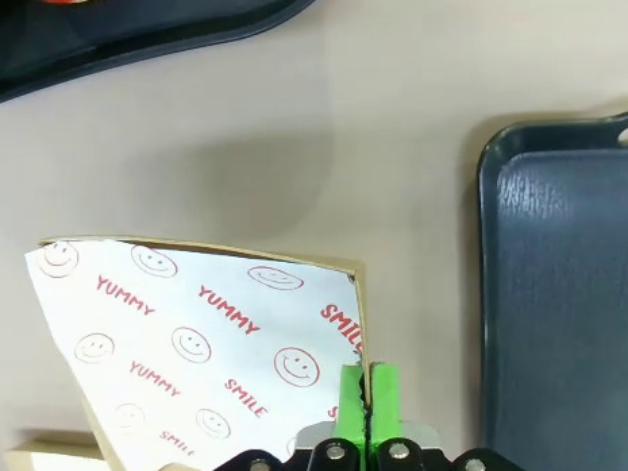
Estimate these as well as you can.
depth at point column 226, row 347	16.0 centimeters.
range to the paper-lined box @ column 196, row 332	16.0 centimeters.
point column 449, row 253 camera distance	29.7 centimeters.
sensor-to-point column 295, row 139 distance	28.9 centimeters.
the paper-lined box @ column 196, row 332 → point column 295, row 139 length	16.0 centimeters.
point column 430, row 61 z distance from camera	27.4 centimeters.
